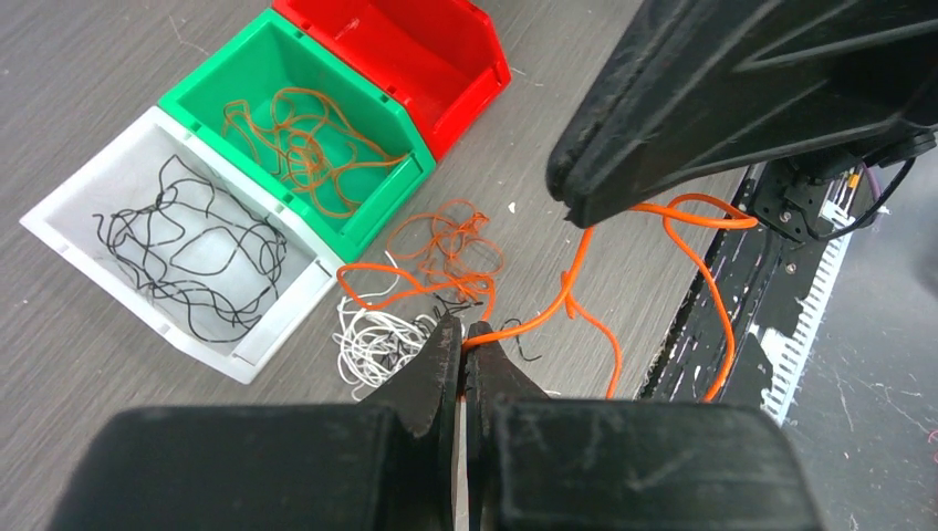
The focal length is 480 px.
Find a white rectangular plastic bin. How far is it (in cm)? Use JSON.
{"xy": [115, 183], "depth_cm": 35.1}
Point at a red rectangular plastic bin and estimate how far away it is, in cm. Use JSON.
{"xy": [421, 44], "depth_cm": 48.8}
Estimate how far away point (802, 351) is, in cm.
47.4
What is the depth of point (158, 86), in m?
0.437
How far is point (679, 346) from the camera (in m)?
0.457
